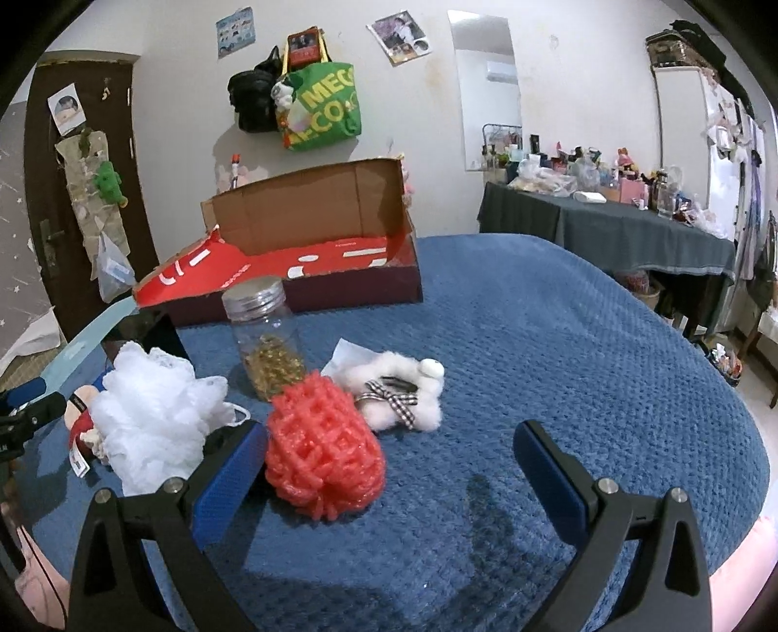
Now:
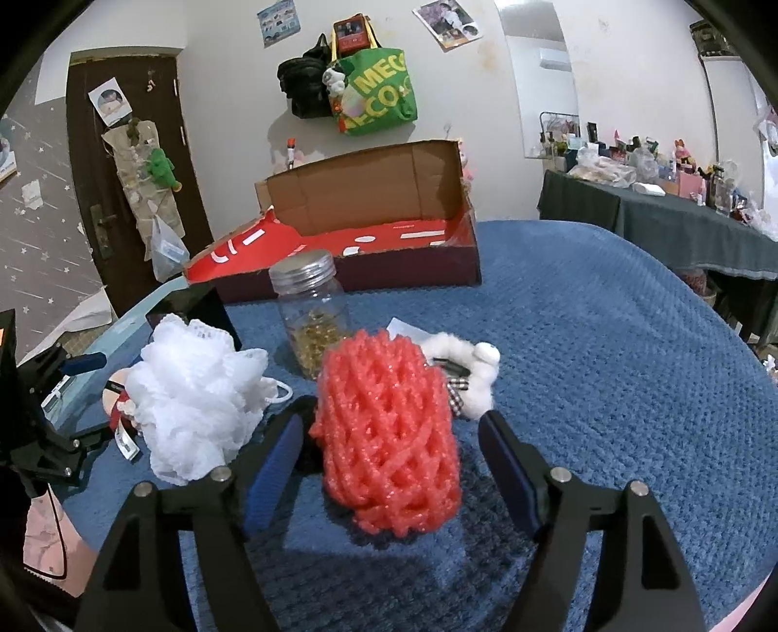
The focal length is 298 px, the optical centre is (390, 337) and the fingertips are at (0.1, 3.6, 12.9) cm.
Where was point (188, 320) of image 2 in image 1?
[147, 348]
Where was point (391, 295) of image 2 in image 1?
[337, 315]
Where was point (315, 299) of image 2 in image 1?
[266, 324]
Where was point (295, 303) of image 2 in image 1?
[247, 328]
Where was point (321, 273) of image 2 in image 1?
[272, 300]
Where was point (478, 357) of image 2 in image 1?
[423, 373]
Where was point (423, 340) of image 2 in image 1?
[370, 360]
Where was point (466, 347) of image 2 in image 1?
[412, 364]
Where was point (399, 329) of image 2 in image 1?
[346, 351]
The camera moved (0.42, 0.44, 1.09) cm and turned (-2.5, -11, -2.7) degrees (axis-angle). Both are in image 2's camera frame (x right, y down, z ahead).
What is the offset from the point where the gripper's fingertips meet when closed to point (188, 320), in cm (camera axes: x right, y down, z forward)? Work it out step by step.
In image 1: (147, 348)
Lens distortion: too large to triangulate
Depth by eye ~ 18.6 cm
Right of the camera ~ -15.1 cm
Down from the camera ~ -1.3 cm
From the fingertips = (right, down, depth) - fingertips = (-15.1, -1.3, 18.6) - (0.1, 3.6, 12.9) = (-15.2, -4.9, 5.7) cm
Between the fingers? no
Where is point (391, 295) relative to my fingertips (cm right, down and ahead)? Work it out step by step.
In image 1: (337, 315)
Lens distortion: small
Without the rotation = (337, 315) rotated by (2.5, 11, 2.7) degrees = (396, 301)
Parallax in y = 301 - 295 = 6 px, too small to triangulate
Depth by eye ~ 27.4 cm
Right of the camera = (x - centre x) * depth / focal length = (391 - 390) * 27.4 / 298 = 0.1 cm
Down from the camera = (y - centre y) * depth / focal length = (295 - 337) * 27.4 / 298 = -3.9 cm
From the fingertips = (right, down, depth) - fingertips = (0.1, -3.9, 27.4) - (0.1, 3.6, 12.9) = (0.0, -7.5, 14.5) cm
Between the fingers? no
